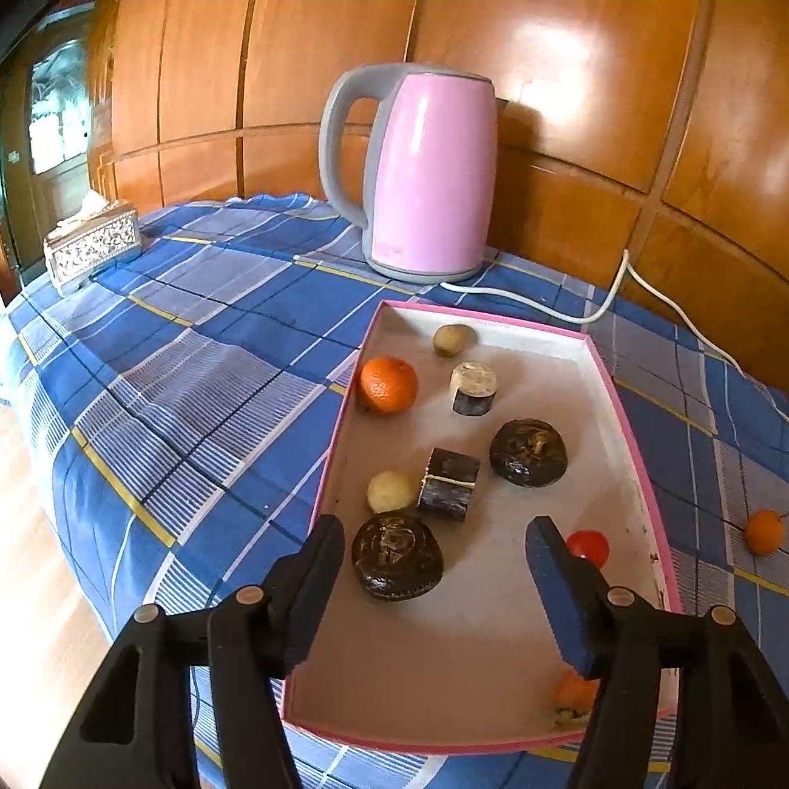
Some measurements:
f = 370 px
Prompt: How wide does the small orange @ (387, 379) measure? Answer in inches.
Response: About 1.4 inches

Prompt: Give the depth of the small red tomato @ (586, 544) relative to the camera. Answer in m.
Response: About 0.177 meters

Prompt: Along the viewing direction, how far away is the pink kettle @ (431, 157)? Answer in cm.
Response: About 29.3 centimeters

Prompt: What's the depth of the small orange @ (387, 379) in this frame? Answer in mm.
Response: About 228 millimeters

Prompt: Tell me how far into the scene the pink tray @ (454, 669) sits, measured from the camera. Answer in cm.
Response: About 14.7 centimeters

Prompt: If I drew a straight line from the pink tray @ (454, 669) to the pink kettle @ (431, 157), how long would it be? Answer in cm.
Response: About 39.7 centimeters

